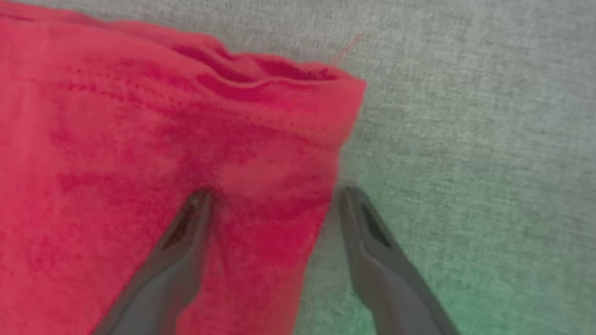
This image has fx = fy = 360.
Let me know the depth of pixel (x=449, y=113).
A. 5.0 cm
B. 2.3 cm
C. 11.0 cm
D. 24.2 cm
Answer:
C
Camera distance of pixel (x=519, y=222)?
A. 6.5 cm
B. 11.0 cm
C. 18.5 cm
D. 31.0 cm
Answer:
B
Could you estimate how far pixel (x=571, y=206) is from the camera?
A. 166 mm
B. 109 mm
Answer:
B
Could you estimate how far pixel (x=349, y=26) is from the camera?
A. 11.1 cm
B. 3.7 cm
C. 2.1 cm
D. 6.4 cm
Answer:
A
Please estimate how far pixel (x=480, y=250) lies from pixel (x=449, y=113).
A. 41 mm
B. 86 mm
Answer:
A
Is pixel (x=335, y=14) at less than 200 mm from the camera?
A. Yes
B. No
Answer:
A
